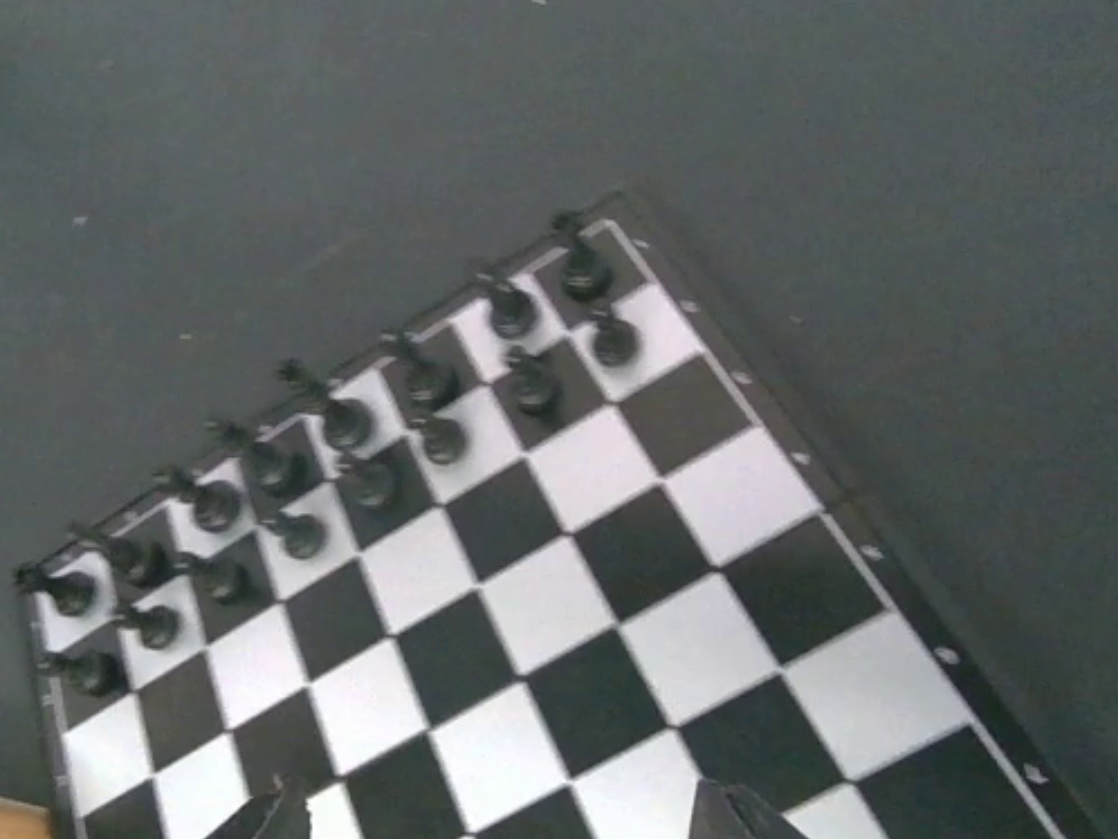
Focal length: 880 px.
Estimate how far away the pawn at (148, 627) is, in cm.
29.3
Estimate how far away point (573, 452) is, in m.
0.273
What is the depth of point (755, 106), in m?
0.314
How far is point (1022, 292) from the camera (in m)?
0.255
